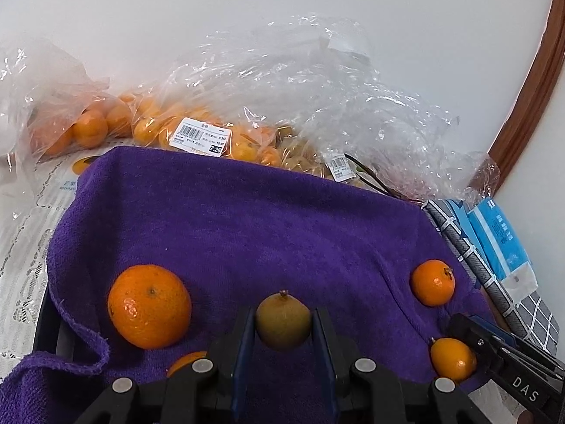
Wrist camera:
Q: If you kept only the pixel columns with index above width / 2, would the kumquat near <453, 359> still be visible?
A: yes
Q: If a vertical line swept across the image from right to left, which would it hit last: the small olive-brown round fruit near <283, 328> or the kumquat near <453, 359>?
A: the small olive-brown round fruit
